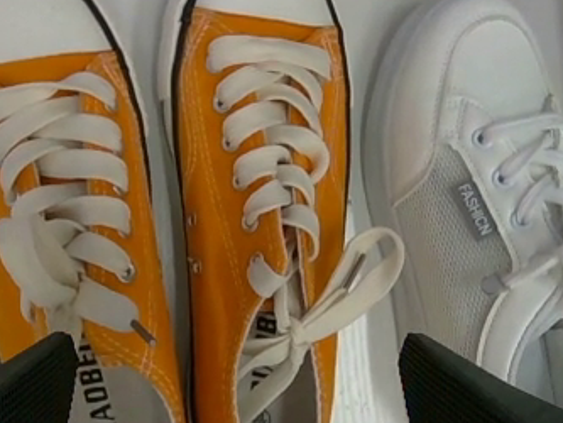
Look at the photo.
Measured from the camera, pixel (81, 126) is 0.25 meters away.
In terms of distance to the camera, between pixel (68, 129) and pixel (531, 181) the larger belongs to pixel (531, 181).
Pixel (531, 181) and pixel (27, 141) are 0.21 meters apart.
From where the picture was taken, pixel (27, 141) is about 0.25 meters away.
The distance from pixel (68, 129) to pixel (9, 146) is 0.02 meters.
